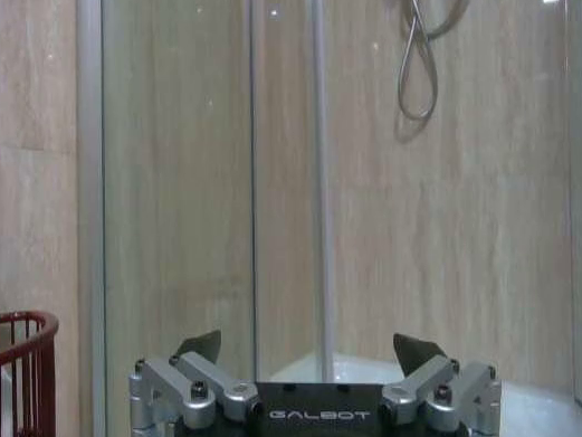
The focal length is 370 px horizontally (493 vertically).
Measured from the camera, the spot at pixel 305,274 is 116 cm away.
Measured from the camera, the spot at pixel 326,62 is 129 cm away.
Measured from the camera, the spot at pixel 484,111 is 105 cm away.
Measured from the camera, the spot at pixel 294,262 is 111 cm away.
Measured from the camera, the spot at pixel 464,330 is 108 cm away.
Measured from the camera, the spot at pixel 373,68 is 121 cm away.
